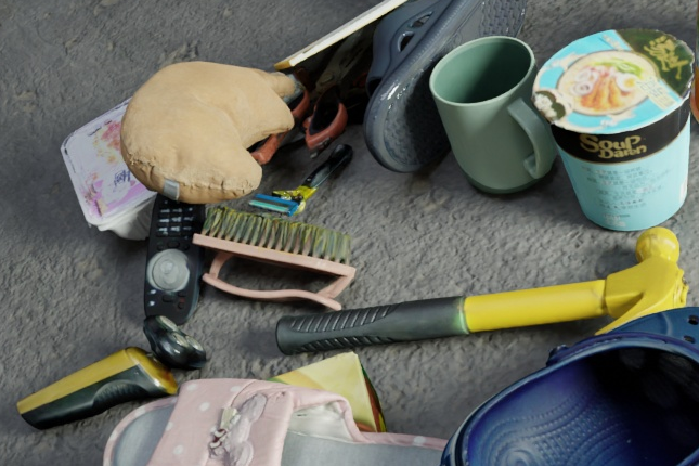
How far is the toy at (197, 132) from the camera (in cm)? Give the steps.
Opposite edges: (121, 127), (292, 127)
True size: about 15.6 cm
Size in pixels = 292 - 121 = 171 px
Focal length: about 990 px
Distance = focal length * true size / size in pixels = 990 * 15.6 / 171 = 90.3 cm
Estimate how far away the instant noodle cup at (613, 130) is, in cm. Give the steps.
Opposite edges: (620, 29), (620, 232)
True size: about 14.9 cm
Size in pixels = 232 - 29 = 203 px
Distance = focal length * true size / size in pixels = 990 * 14.9 / 203 = 72.7 cm
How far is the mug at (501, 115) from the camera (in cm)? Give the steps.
Opposite edges: (471, 40), (521, 190)
True size: about 12.6 cm
Size in pixels = sqrt((521 - 471)^2 + (190 - 40)^2) = 158 px
Distance = focal length * true size / size in pixels = 990 * 12.6 / 158 = 78.9 cm
